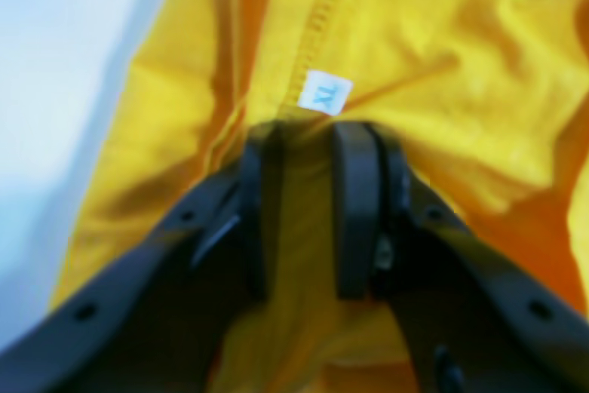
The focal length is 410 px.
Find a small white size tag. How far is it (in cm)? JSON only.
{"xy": [325, 92], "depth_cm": 11.0}
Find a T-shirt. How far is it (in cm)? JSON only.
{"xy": [444, 35], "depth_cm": 11.9}
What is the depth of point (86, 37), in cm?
10.1
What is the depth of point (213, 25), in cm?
10.3
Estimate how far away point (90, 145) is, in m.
0.099
